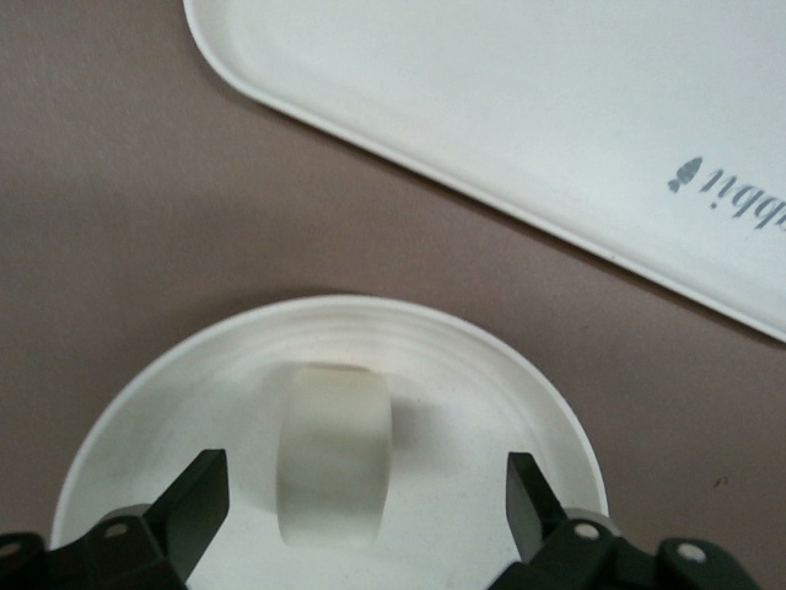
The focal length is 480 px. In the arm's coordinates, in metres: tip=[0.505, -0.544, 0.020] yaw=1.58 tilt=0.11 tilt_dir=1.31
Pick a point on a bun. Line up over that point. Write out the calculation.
Bun: at (330, 456)
Going straight down, the gripper lands at: (366, 480)
Error right in the picture: about -0.012 m
Error up in the picture: about 0.017 m
Picture right, in the arm's axes = (cos(yaw), sin(yaw)) = (cos(1.58), sin(1.58)) = (-0.009, 1.000)
Picture up, in the arm's axes = (-sin(yaw), cos(yaw)) = (-1.000, -0.009)
Move = error right * picture right + error up * picture up = -0.012 * (-0.009, 1.000) + 0.017 * (-1.000, -0.009) = (-0.017, -0.012) m
Target = tip + move = (0.505, -0.544) + (-0.017, -0.012) = (0.488, -0.556) m
Distance to move = sqrt((-0.017)^2 + (-0.012)^2) = 0.021 m
Lined up before moving (within 0.02 m)? 0.021 >= 0.02, so no
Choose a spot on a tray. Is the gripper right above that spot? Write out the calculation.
Tray: at (528, 112)
Going straight down, the gripper lands at: (366, 480)
Error right in the picture: about 0.062 m
Error up in the picture: about 0.128 m
Picture right, in the arm's axes = (cos(yaw), sin(yaw)) = (cos(1.58), sin(1.58)) = (-0.009, 1.000)
Picture up, in the arm's axes = (-sin(yaw), cos(yaw)) = (-1.000, -0.009)
Move = error right * picture right + error up * picture up = 0.062 * (-0.009, 1.000) + 0.128 * (-1.000, -0.009) = (-0.129, 0.061) m
Target = tip + move = (0.505, -0.544) + (-0.129, 0.061) = (0.376, -0.483) m
Distance to move = sqrt((-0.129)^2 + 0.061^2) = 0.143 m
Lined up (within 0.02 m)? 0.143 >= 0.02, so no
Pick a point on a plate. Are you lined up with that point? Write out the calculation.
Plate: at (183, 407)
Going straight down, the gripper lands at: (366, 480)
Error right in the picture: about -0.065 m
Error up in the picture: about 0.025 m
Picture right, in the arm's axes = (cos(yaw), sin(yaw)) = (cos(1.58), sin(1.58)) = (-0.009, 1.000)
Picture up, in the arm's axes = (-sin(yaw), cos(yaw)) = (-1.000, -0.009)
Move = error right * picture right + error up * picture up = -0.065 * (-0.009, 1.000) + 0.025 * (-1.000, -0.009) = (-0.024, -0.065) m
Target = tip + move = (0.505, -0.544) + (-0.024, -0.065) = (0.481, -0.609) m
Distance to move = sqrt((-0.024)^2 + (-0.065)^2) = 0.069 m
Lined up (within 0.02 m)? 0.069 >= 0.02, so no
